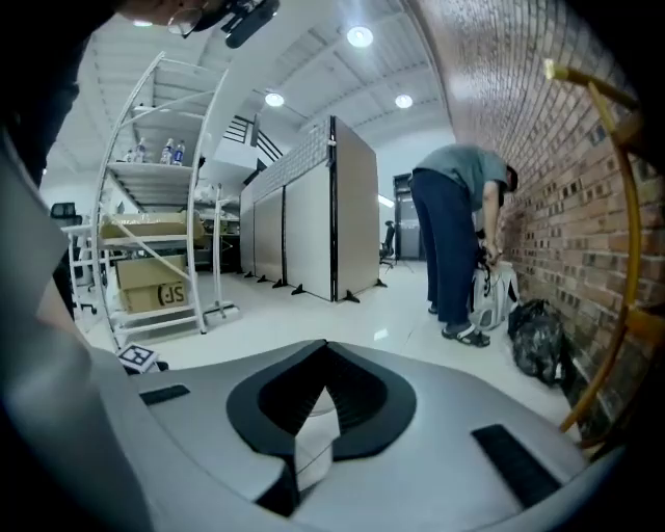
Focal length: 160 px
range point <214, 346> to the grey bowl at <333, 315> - Not in view
